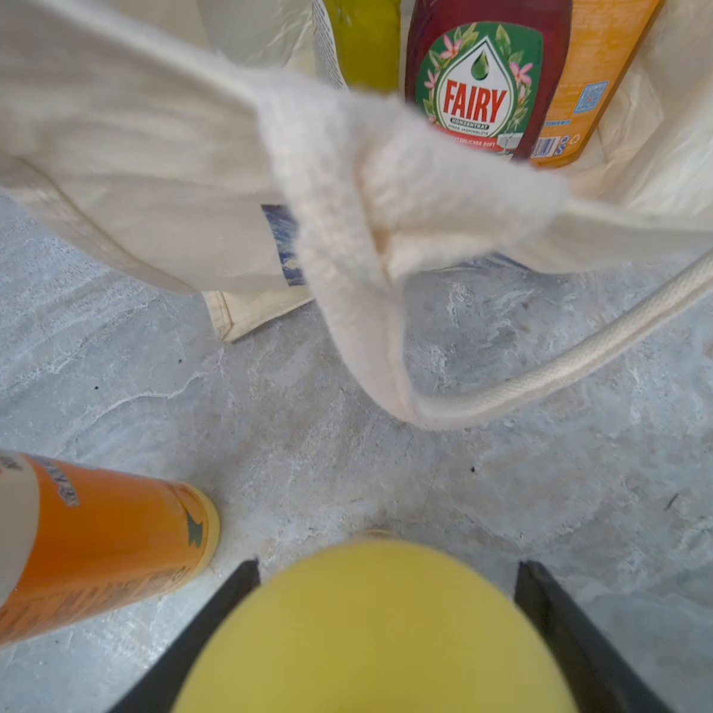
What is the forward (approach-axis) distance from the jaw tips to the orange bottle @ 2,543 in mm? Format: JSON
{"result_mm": 7}
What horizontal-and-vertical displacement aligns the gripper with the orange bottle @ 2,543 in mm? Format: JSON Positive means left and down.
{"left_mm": 100, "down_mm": -4}
